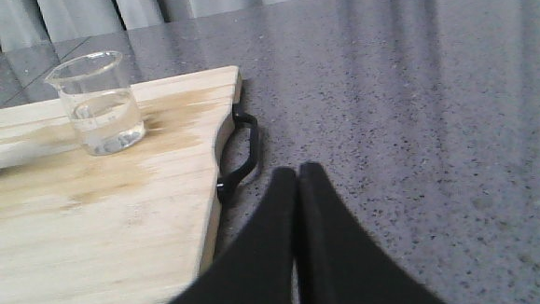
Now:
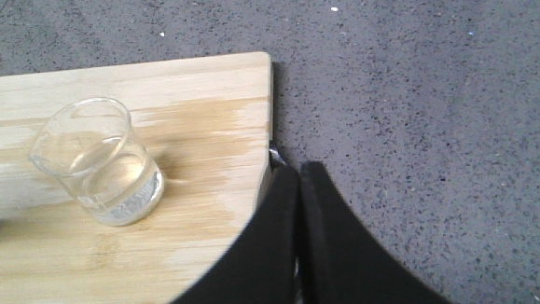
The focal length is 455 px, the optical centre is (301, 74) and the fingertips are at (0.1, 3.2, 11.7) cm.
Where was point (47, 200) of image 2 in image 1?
[48, 153]
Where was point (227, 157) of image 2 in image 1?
[197, 113]
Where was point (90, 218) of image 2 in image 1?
[84, 155]
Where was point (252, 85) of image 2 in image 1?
[222, 80]
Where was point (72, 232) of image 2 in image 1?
[68, 163]
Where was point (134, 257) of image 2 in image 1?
[114, 166]
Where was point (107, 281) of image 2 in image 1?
[89, 180]
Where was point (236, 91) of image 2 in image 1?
[209, 84]
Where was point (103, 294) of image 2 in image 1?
[87, 186]
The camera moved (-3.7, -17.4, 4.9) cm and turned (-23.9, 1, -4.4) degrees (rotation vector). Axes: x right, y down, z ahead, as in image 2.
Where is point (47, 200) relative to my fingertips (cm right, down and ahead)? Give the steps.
In image 1: (48, 153)
Lens distortion: small
With the camera's turn undone = (48, 153) rotated by (23.9, -1, 4.4) degrees = (33, -61)
Parallax in y = -61 − 200 = -261 px
Pixels from centre = -61 − 74 = -135 px
Depth = (focal length × move down − pixels from centre × move ahead) / parallax = (455 × (-17.4) − (-135) × 4.9) / (-261) = (-7917 − (-661.5)) / (-261) = -7255.5 / (-261) = 27.8 cm
Right of the camera = (x − centre x) × depth / focal length = (47 − 301) × 27.8 / 455 = -15.5 cm
Down from the camera = (y − centre y) × depth / focal length = (200 − 74) × 27.8 / 455 = 7.7 cm
From the fingertips = (right, down, depth) − fingertips = (-15.5, 7.7, 27.8) − (0.1, 3.2, 11.7) = (-15.6, 4.5, 16.1) cm
Is that point where the fingertips would close? no
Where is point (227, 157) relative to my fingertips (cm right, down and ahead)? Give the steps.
In image 1: (197, 113)
Lens distortion: small
With the camera's turn undone = (197, 113) rotated by (23.9, -1, 4.4) degrees = (187, -92)
Parallax in y = -92 − 157 = -249 px
Pixels from centre = -92 − 74 = -166 px
Depth = (focal length × move down − pixels from centre × move ahead) / parallax = (455 × (-17.4) − (-166) × 4.9) / (-249) = (-7917 − (-813.4)) / (-249) = -7103.6 / (-249) = 28.5 cm
Right of the camera = (x − centre x) × depth / focal length = (227 − 301) × 28.5 / 455 = -4.6 cm
Down from the camera = (y − centre y) × depth / focal length = (157 − 74) × 28.5 / 455 = 5.2 cm
From the fingertips = (right, down, depth) − fingertips = (-4.6, 5.2, 28.5) − (0.1, 3.2, 11.7) = (-4.7, 2.0, 16.8) cm
Is that point where the fingertips would close? no
